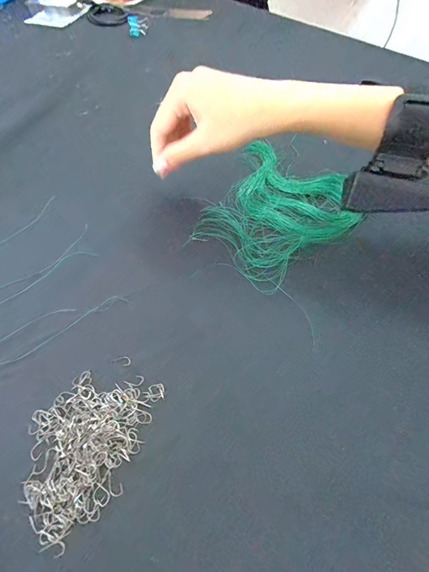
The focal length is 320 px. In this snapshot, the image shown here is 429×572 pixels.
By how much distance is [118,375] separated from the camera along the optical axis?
233 mm

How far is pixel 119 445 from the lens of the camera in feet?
0.67

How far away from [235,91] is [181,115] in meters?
0.05

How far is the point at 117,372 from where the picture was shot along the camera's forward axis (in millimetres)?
234

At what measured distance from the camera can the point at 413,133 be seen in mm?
230

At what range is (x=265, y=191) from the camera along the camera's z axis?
13.35 inches

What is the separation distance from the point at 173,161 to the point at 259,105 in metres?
0.08

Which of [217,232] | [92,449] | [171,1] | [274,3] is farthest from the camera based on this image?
[274,3]

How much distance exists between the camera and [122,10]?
23.68 inches

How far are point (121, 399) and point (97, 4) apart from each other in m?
0.73

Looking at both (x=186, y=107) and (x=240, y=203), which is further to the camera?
(x=240, y=203)

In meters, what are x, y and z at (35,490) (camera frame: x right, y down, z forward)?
(-0.107, 0.123, 0.192)

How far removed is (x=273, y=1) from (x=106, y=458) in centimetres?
183.3

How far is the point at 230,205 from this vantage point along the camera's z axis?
32.8 centimetres

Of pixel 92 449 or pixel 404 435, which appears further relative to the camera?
pixel 404 435

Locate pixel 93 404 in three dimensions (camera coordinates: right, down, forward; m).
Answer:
(-0.084, 0.081, 0.221)

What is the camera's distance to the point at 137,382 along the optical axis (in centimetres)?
23.0

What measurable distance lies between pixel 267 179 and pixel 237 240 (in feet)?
0.31

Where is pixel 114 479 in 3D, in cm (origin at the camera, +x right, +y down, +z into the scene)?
(-6.2, 11.9, 19.7)

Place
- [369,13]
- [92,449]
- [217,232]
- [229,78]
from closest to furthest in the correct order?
[92,449]
[229,78]
[217,232]
[369,13]

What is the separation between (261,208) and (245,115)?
0.10m

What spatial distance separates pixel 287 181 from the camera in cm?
34.7

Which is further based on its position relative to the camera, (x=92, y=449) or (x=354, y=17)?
(x=354, y=17)
